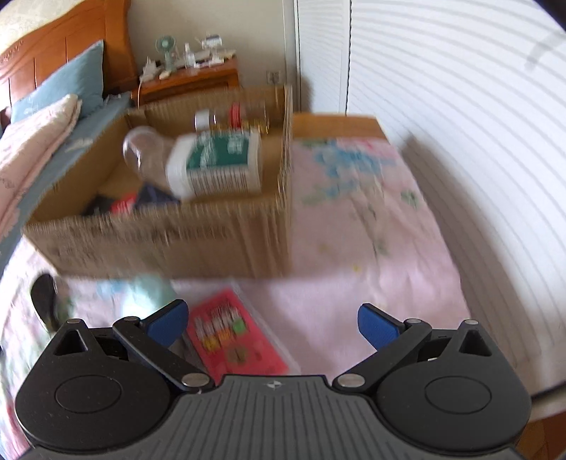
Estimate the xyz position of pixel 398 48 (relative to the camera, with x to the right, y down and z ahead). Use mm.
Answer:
(233, -363, 351)

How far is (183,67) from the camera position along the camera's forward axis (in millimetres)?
1031

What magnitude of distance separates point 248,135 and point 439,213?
34.6 centimetres

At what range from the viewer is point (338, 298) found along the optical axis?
189 mm

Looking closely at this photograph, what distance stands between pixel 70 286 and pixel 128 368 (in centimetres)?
23.7

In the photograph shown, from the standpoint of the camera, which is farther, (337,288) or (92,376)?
(337,288)

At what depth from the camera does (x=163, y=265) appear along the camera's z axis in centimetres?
18.9

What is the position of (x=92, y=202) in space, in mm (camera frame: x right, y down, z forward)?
(-213, -48, 254)

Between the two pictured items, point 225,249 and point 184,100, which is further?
point 184,100

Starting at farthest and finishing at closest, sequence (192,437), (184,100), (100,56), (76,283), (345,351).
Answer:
1. (100,56)
2. (184,100)
3. (76,283)
4. (345,351)
5. (192,437)

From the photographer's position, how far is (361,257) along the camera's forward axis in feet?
0.686

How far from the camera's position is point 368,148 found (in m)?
0.311

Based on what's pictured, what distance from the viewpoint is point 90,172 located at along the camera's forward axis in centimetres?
26.6

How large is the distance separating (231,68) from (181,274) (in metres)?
1.014

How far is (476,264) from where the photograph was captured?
0.997 ft

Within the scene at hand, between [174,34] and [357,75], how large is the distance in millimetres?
1063

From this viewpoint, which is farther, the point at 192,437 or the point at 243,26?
the point at 243,26

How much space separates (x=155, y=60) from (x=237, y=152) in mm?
1341

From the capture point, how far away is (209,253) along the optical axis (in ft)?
0.577

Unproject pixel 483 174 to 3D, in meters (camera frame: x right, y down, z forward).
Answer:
(0.281, -0.092, 0.263)

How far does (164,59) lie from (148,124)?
43.98 inches

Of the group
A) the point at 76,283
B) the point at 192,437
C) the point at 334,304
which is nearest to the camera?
the point at 192,437

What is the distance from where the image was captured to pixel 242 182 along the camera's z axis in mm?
219
